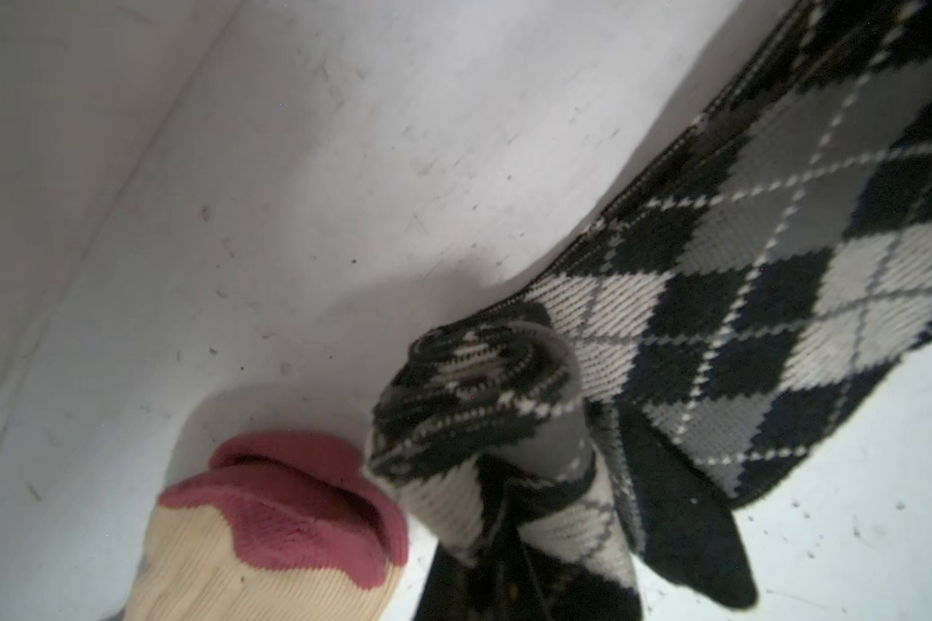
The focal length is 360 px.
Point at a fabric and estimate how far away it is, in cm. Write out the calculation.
Location: (275, 547)
Edge pixels: (146, 537), (406, 537)
Apparent span = 406 - 146 = 260 px
Actual span ~ 8.4 cm
Depth = focal length * actual span / apparent span = 360 * 8.4 / 260 = 11.6 cm
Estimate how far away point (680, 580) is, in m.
0.092
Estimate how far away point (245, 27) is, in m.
0.089
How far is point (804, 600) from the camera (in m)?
0.117
